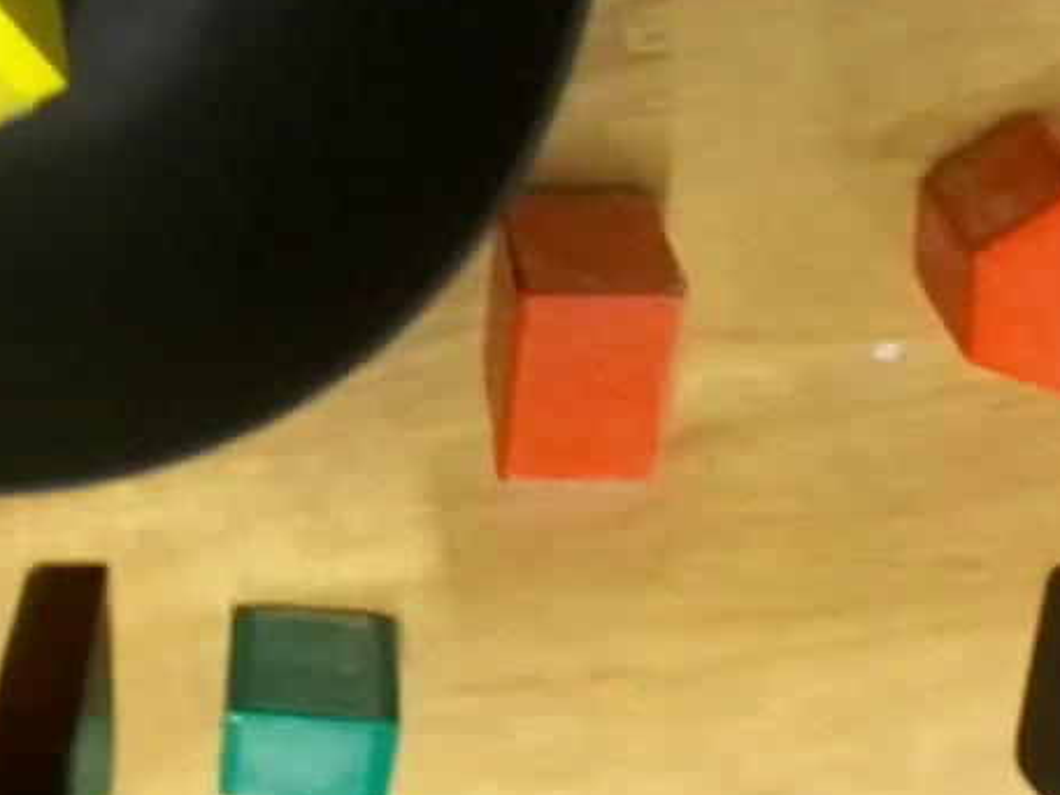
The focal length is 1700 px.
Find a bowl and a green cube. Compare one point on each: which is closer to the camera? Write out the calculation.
Bowl: pixel (22, 319), depth ≈ 26.2 cm
Green cube: pixel (310, 691), depth ≈ 32.8 cm
Comparison: 26.2 < 32.8
Closer to the camera: bowl
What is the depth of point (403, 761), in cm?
37.5
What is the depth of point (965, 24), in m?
0.275
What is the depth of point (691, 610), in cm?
34.8
